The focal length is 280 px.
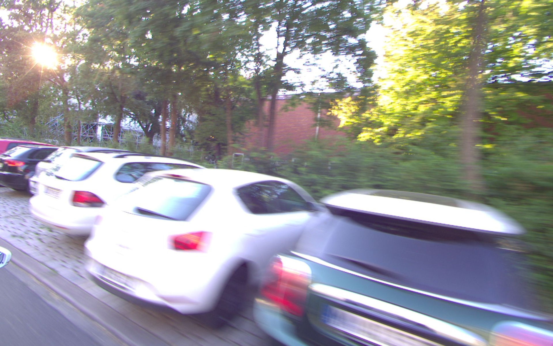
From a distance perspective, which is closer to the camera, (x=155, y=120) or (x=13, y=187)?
(x=13, y=187)

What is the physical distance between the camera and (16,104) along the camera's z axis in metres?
19.0

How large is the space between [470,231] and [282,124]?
27.2 meters

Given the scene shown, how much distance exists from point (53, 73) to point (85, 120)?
344cm

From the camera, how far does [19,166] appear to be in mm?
7484

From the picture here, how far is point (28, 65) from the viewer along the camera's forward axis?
13926 millimetres

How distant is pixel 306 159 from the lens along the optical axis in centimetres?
812

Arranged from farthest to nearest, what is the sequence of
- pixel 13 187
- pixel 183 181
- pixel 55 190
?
pixel 13 187 > pixel 55 190 > pixel 183 181

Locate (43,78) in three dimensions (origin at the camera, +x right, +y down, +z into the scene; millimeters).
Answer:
(-14675, -6123, 17761)

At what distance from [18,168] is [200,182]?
23.8 feet

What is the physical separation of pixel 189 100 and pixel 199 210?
6.99 meters

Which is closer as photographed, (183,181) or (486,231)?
(486,231)

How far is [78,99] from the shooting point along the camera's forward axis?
17.1 metres

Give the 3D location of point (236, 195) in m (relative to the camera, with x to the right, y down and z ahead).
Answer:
(-0.42, 0.14, 2.87)

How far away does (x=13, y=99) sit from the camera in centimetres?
1851

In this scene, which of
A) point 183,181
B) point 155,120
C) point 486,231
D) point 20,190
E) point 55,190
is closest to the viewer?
point 486,231

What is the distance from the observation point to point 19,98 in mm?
18768

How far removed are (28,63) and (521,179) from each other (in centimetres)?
1943

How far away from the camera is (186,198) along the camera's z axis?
2746 millimetres

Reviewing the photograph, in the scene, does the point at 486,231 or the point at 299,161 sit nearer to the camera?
the point at 486,231

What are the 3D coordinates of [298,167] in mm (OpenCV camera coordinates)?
(585, -348, 7998)

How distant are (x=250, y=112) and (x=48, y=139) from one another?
52.0 ft

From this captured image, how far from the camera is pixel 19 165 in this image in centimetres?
753
